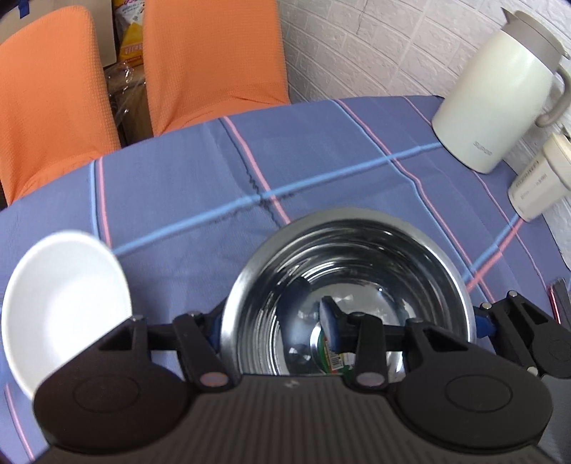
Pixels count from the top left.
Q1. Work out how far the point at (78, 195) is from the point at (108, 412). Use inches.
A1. 9.7 in

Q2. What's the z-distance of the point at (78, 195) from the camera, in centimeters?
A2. 19.5 cm

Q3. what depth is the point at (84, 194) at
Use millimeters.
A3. 197 mm

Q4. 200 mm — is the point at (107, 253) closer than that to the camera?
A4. yep

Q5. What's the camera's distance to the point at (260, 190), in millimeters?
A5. 237 mm

